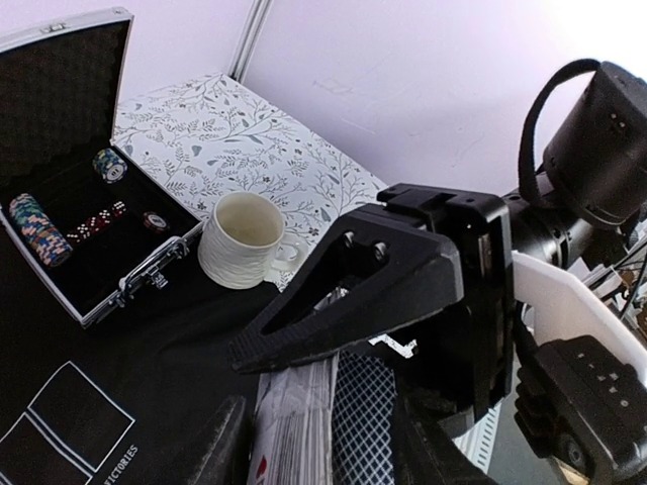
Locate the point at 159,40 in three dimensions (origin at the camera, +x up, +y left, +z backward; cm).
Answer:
(37.1, 30.3, -52.7)

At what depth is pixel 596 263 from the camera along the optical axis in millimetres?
175

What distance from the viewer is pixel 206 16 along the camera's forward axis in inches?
22.97

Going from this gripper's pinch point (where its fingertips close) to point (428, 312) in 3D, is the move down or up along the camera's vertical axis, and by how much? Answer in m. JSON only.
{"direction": "up", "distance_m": 0.029}

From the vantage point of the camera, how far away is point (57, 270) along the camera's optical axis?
0.311 meters

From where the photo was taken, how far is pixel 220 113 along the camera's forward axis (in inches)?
25.67

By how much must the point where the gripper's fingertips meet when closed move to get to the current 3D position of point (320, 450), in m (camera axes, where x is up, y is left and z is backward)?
(0.002, 0.000, 0.022)

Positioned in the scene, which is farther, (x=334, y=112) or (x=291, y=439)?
(x=334, y=112)

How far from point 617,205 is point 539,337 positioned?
0.073 meters

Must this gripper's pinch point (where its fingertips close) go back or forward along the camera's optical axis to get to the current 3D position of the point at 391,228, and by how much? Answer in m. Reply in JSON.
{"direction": "forward", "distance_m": 0.028}

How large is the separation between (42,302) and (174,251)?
0.567 ft

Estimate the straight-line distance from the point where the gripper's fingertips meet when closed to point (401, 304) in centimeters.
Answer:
4.0

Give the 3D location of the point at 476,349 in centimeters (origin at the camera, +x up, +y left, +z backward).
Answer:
(-4.0, -5.6, -11.1)

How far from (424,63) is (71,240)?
68.5 centimetres

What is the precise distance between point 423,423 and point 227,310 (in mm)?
355

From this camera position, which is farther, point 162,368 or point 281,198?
point 281,198

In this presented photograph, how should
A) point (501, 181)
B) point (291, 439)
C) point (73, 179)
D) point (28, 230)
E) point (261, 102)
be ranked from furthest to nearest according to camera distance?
point (261, 102), point (501, 181), point (73, 179), point (28, 230), point (291, 439)

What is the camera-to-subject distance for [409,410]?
0.265 ft

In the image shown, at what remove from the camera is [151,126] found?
0.543m

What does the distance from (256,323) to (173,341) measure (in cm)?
27.4

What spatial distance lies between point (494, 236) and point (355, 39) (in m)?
0.695

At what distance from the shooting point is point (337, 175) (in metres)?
0.682

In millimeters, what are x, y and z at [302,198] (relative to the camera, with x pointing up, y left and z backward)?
(68, 31, -593)

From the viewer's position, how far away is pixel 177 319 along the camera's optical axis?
14.22 inches

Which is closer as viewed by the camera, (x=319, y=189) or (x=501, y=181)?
(x=319, y=189)

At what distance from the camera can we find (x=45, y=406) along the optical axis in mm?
235

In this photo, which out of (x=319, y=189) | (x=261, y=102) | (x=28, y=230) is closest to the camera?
(x=28, y=230)
